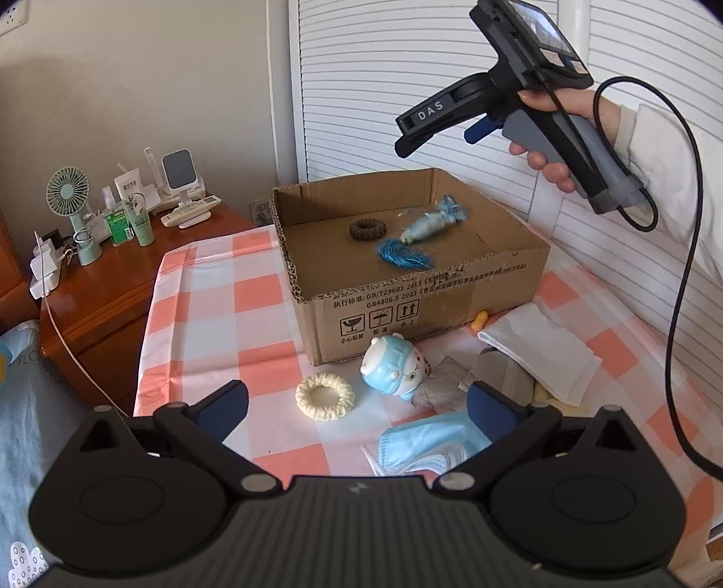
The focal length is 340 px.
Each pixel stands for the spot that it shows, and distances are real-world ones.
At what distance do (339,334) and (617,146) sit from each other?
0.855 ft

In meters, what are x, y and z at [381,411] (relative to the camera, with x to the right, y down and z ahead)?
(0.018, 0.087, 0.258)

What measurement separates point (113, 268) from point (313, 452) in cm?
54.6

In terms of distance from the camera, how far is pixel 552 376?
25.3 centimetres

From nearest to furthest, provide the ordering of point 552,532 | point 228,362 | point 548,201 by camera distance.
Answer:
point 552,532, point 228,362, point 548,201

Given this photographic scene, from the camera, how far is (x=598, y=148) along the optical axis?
0.561 ft

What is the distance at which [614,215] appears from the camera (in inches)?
15.20

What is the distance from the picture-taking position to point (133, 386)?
53.6cm

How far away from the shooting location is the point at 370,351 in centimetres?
25.8

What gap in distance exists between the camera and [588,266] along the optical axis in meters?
0.46

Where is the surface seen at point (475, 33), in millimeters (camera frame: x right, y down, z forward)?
(203, -467, 422)

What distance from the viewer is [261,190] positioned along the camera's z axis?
1008 mm

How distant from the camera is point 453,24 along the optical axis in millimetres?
438

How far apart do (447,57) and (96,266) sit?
0.79 meters

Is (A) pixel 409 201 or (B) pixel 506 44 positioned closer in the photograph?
(B) pixel 506 44

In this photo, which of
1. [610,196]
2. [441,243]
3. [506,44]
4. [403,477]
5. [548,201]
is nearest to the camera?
[403,477]

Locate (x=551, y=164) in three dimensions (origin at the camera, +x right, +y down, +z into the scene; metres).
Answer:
(0.146, -0.104, 0.210)

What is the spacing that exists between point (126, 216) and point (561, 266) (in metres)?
0.77

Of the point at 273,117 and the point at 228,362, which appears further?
the point at 273,117

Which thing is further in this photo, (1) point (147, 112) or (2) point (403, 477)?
(1) point (147, 112)

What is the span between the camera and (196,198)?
70.1cm

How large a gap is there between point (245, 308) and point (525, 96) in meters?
0.33

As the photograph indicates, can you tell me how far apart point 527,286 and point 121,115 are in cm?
92.1
